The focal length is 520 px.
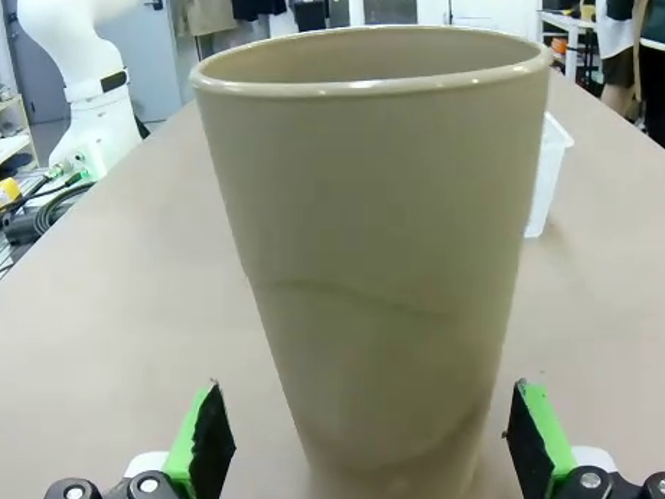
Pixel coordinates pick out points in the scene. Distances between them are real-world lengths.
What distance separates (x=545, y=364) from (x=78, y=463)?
230mm

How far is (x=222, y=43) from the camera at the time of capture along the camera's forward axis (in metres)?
4.012

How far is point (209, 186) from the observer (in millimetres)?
467

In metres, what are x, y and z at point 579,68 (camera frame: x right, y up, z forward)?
(1.411, 1.048, 2.659)

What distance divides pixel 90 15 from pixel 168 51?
10.776 feet

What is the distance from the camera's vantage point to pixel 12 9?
4.002m

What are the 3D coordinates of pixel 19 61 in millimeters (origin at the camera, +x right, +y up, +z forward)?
(-3099, 1820, 4271)

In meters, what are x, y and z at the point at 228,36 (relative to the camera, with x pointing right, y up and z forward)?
(-0.864, 1.727, 3.979)

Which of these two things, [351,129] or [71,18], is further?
[71,18]

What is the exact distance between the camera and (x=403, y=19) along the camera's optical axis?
3.737m

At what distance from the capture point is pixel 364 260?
4.05 inches

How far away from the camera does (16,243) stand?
726mm

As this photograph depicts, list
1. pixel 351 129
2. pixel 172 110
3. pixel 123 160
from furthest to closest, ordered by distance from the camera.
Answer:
1. pixel 172 110
2. pixel 123 160
3. pixel 351 129

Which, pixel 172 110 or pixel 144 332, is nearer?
pixel 144 332

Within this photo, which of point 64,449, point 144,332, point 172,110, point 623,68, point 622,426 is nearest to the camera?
point 622,426

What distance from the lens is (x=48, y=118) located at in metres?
4.607

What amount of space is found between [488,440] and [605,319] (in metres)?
0.109

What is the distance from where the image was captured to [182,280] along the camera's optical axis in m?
0.338

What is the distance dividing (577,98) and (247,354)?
0.573 meters

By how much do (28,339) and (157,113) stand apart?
4.019 meters

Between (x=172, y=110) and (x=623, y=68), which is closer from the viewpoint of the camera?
(x=623, y=68)

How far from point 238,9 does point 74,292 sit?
3.882m

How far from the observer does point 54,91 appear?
175.39 inches
